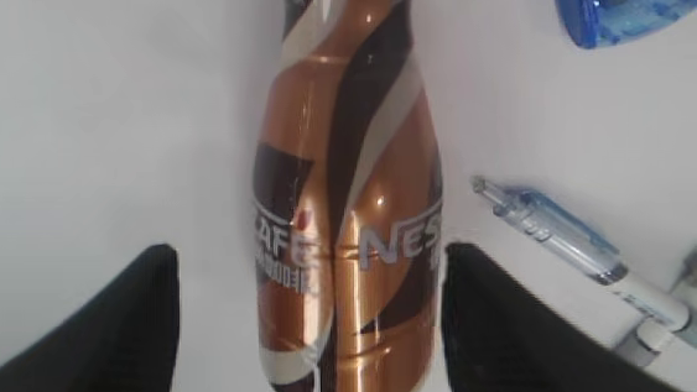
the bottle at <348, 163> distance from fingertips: 0.044 metres
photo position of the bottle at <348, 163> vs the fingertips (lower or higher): higher
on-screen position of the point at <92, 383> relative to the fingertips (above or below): below
